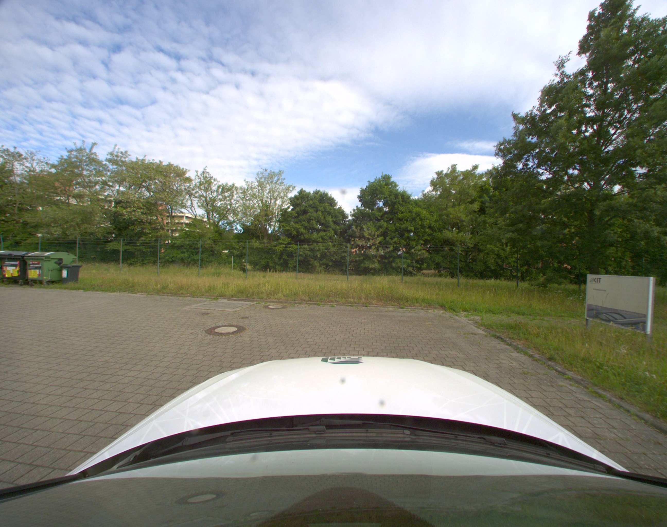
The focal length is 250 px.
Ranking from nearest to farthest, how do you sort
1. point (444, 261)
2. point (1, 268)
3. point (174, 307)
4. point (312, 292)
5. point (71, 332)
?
point (71, 332) → point (174, 307) → point (312, 292) → point (1, 268) → point (444, 261)

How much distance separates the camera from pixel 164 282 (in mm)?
11185

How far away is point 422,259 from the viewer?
27.0 metres

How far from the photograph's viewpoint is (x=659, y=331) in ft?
18.2

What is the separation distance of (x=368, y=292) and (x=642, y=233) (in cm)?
903

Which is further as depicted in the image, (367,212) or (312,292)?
(367,212)

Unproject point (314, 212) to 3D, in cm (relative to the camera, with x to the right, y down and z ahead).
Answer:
(-255, -525, 2690)

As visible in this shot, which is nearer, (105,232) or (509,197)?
(509,197)

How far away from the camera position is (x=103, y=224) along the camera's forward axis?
28833 mm

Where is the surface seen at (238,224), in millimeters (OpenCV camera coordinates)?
(-11646, -4366, 29128)

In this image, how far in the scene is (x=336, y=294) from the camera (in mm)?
9174

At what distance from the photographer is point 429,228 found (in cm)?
2456

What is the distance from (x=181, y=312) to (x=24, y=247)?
42607mm

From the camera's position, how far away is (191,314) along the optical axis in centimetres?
652

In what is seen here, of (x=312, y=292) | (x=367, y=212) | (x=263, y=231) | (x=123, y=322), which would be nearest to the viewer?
(x=123, y=322)

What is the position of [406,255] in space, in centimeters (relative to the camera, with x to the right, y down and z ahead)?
(673, -61, 2454)

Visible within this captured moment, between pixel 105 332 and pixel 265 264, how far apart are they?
22.7 metres

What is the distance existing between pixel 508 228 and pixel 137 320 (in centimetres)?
1378

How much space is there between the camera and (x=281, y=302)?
28.1 feet

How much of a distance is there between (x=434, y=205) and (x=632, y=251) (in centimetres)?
1741

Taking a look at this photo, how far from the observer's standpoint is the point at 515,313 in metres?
7.78

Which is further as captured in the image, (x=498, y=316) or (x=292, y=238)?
(x=292, y=238)

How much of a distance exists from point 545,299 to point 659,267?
5.45 meters
